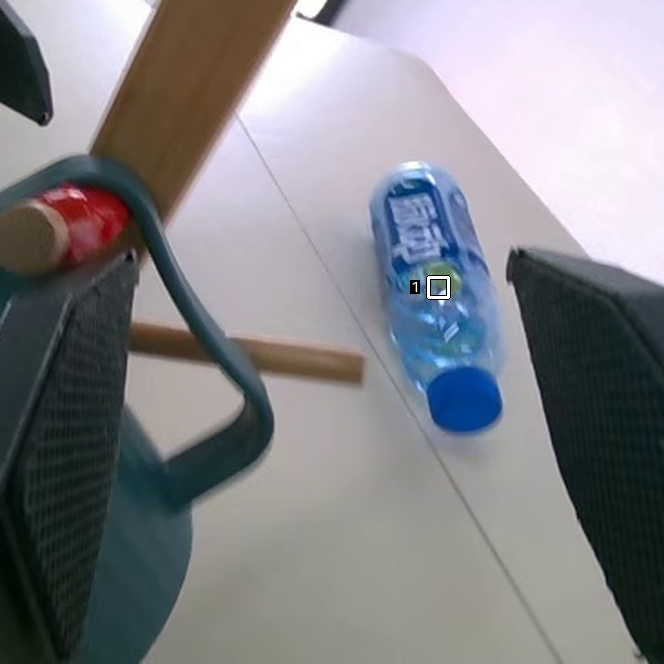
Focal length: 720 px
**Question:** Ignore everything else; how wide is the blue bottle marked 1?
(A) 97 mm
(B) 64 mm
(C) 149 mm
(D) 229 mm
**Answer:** B

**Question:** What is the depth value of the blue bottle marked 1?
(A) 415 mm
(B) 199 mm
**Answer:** A

